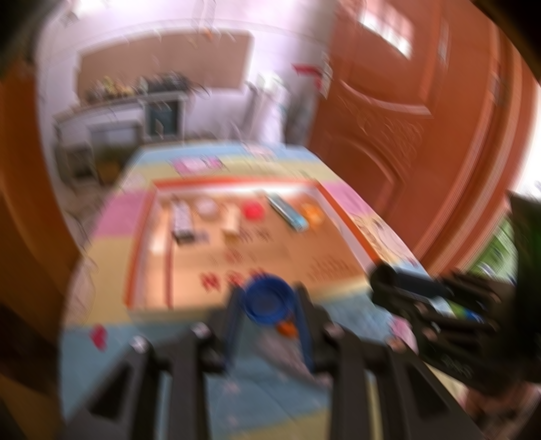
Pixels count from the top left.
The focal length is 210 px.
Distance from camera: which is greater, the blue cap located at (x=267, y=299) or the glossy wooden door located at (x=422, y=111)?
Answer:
The glossy wooden door lies farther out.
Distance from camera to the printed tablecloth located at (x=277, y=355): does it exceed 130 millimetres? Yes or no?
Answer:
Yes.
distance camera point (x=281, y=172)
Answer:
470 millimetres from the camera.
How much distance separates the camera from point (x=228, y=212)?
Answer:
It's roughly 278 millimetres from the lens.
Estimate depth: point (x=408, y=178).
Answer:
I'd say 540 millimetres.
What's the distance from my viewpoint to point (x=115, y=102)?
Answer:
Roughly 949 millimetres from the viewpoint.
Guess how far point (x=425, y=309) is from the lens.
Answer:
104 millimetres from the camera.
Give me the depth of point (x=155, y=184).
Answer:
Its depth is about 298 millimetres.
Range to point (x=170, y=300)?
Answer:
I'd say 191 millimetres.
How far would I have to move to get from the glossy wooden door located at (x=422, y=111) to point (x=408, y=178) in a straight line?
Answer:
It's about 233 millimetres.
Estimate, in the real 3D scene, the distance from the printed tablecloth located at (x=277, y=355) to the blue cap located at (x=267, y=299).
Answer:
Approximately 86 millimetres.
